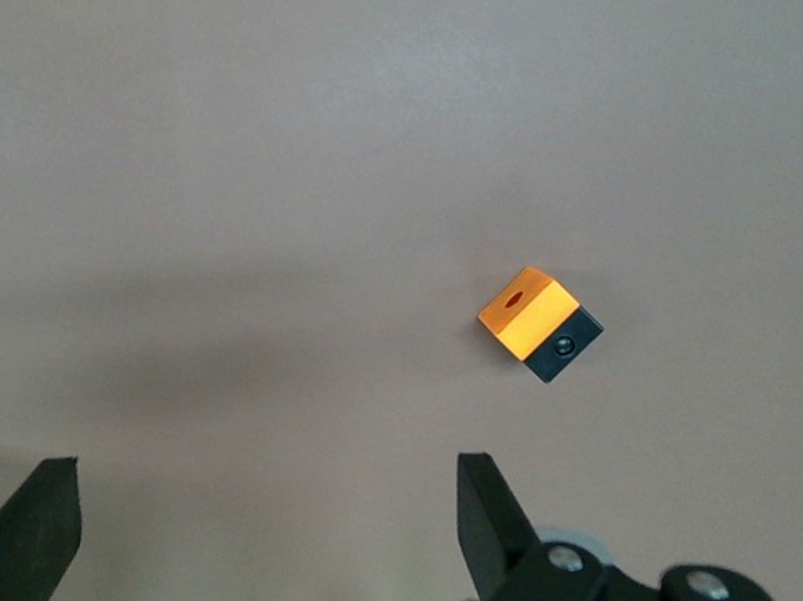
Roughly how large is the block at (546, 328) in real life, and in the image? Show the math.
Actual size ~ 8.8 cm
Opposite edges: (506, 288), (574, 357)
Size in pixels = sqrt((574 - 506)**2 + (357 - 288)**2) = 97 px
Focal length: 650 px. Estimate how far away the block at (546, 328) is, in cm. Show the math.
Distance from the camera = focal length * actual size / size in pixels = 650 * 8.8 / 97 = 59.0 cm
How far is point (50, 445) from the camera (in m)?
0.669
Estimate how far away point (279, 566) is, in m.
0.681
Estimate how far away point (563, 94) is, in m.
0.614
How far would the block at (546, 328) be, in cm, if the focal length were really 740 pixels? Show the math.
Distance from the camera = focal length * actual size / size in pixels = 740 * 8.8 / 97 = 67.1 cm
